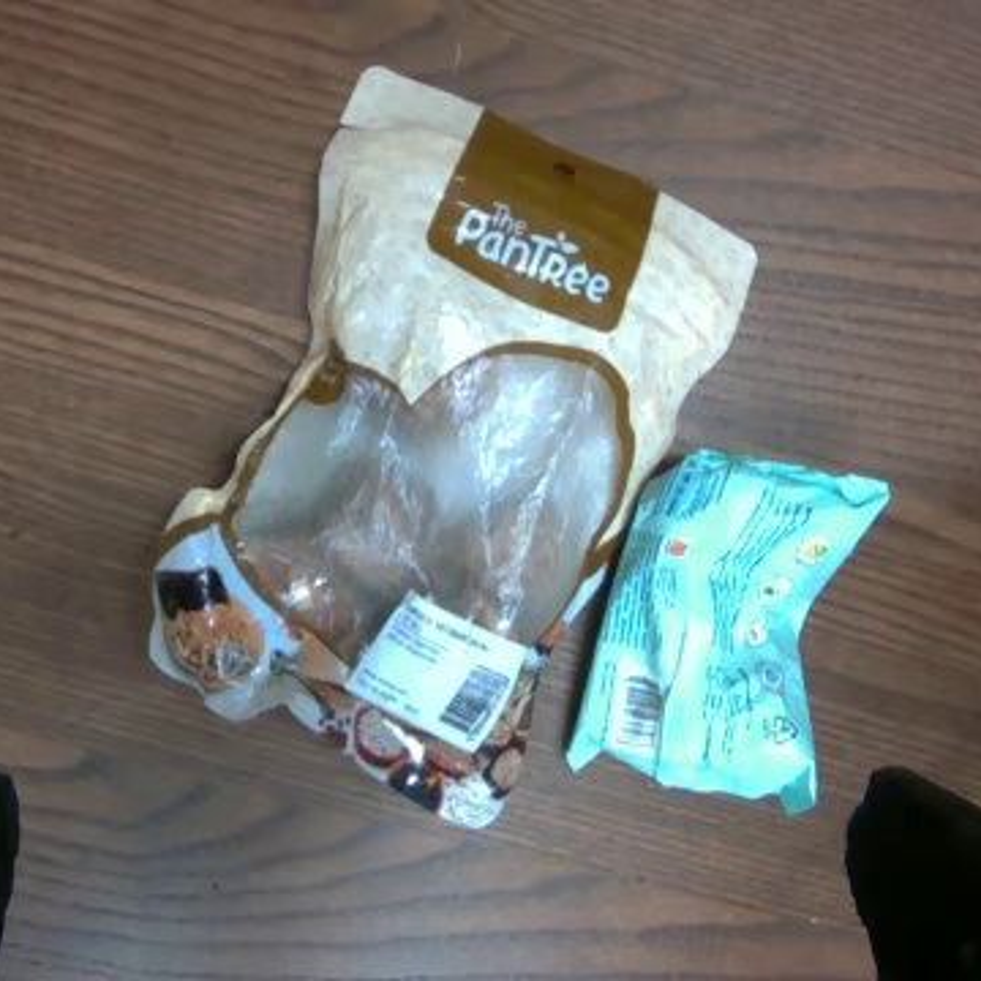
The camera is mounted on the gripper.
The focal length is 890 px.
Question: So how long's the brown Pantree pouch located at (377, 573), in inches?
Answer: Around 8.3 in long.

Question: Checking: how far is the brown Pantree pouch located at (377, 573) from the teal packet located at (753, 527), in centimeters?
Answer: approx 12.2 cm

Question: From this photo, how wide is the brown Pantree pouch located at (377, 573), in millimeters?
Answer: Just about 119 mm.

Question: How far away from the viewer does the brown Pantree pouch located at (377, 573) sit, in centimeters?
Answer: Roughly 27.6 cm from the viewpoint.

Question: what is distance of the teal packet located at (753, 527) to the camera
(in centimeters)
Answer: It's 28.6 cm away.

